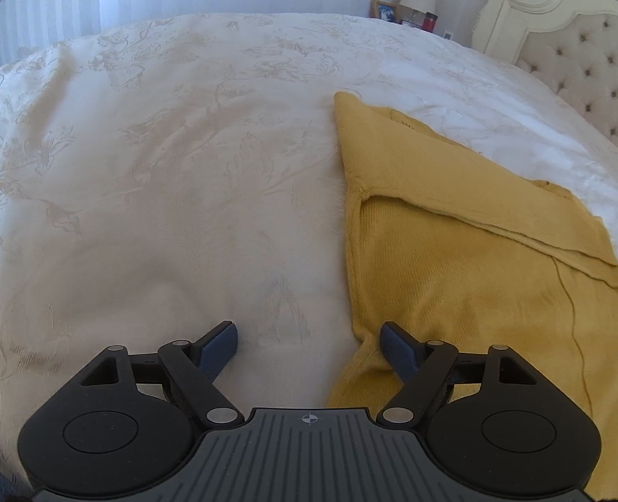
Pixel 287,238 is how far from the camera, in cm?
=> 17.2
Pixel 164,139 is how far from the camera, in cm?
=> 20.7
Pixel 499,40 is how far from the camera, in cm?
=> 96.2
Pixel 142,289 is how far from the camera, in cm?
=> 13.6
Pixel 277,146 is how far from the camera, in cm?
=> 22.5
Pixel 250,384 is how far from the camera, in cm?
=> 12.0
